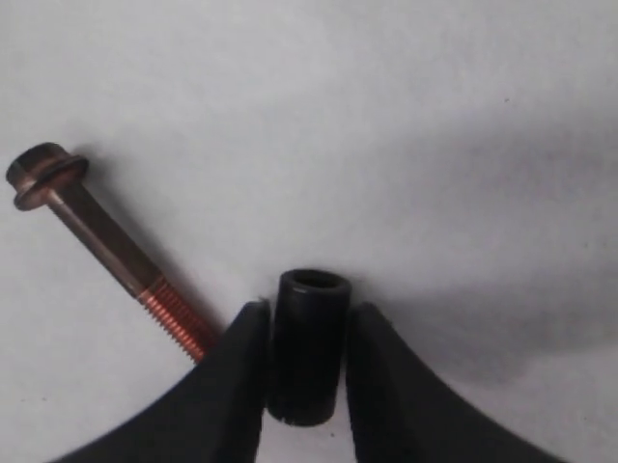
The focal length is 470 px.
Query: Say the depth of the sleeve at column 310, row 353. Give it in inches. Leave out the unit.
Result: 4
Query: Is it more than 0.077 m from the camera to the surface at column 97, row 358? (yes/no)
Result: Yes.
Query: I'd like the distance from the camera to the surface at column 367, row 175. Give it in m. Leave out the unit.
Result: 0.12
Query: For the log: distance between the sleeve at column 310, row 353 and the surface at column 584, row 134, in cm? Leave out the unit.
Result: 8
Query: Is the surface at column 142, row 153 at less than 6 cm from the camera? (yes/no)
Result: No.
